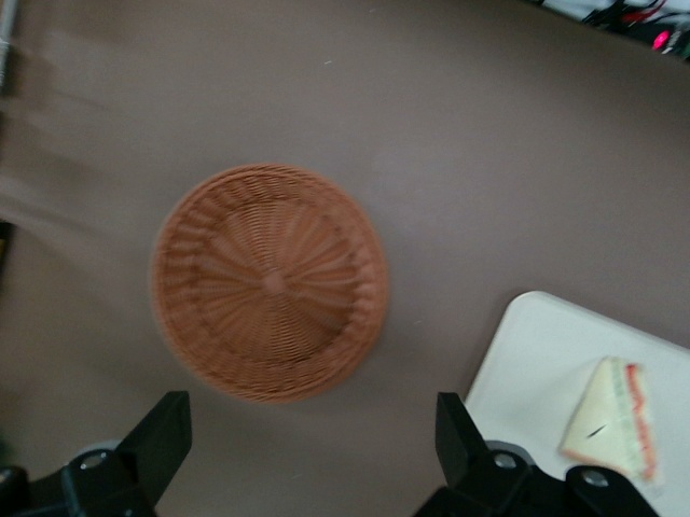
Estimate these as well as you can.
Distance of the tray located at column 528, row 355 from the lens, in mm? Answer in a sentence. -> Looking through the camera, the tray located at column 528, row 355 is about 547 mm away.
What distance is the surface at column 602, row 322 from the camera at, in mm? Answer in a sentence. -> From where the picture was taken, the surface at column 602, row 322 is about 539 mm away.
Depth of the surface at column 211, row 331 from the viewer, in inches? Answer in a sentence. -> In this image, the depth of the surface at column 211, row 331 is roughly 22.2 in.
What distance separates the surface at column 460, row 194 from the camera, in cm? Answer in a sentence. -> The range from the camera to the surface at column 460, row 194 is 54.6 cm.
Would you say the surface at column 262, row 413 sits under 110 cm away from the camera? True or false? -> true
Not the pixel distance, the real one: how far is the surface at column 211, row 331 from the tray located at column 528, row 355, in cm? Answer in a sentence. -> The direct distance between the surface at column 211, row 331 and the tray located at column 528, row 355 works out to 42.2 cm.
